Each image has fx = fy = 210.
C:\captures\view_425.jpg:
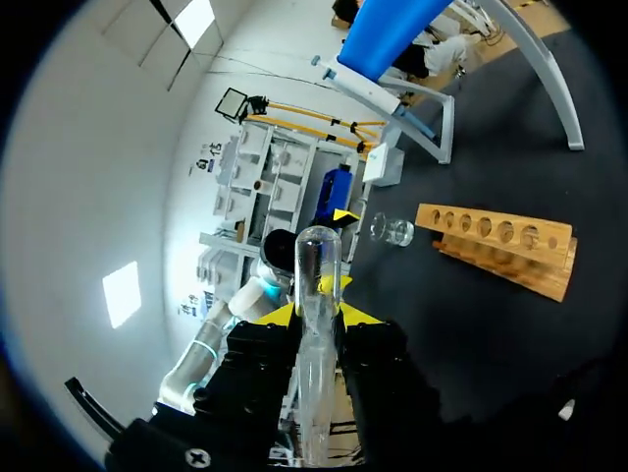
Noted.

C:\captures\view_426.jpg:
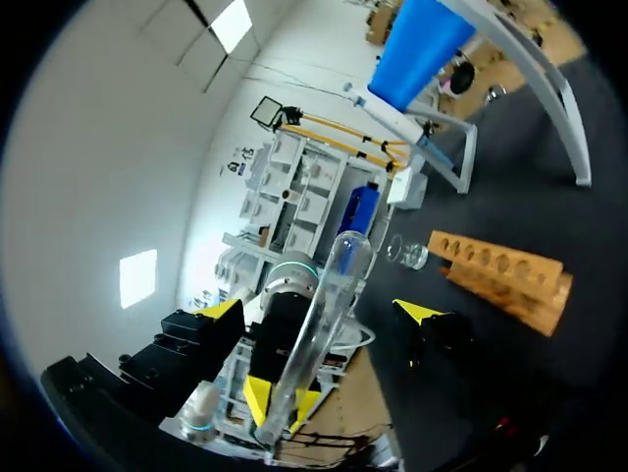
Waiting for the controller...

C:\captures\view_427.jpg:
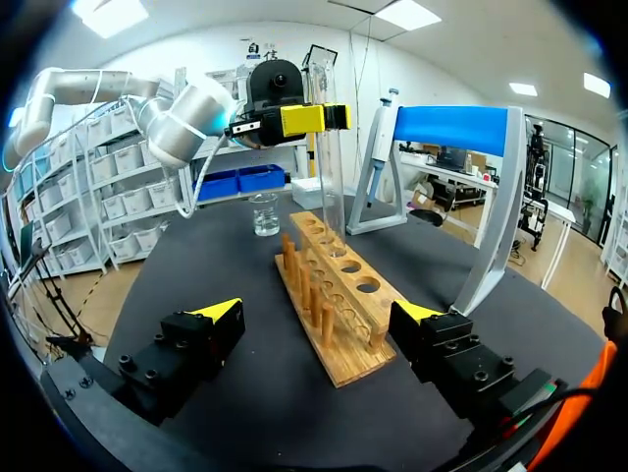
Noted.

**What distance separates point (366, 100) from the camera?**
2.36 m

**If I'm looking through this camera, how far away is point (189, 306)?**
0.25 m

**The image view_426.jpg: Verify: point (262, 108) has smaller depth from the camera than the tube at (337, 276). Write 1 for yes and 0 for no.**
0

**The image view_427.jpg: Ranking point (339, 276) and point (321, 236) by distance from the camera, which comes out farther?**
Point (321, 236)

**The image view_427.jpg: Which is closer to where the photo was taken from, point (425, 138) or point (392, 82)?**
Point (425, 138)

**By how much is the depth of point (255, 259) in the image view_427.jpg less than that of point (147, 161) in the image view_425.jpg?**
1.19 m

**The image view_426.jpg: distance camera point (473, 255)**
0.21 m

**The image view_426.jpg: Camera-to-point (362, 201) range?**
1.81 m

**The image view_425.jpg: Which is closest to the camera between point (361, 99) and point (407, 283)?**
Point (361, 99)

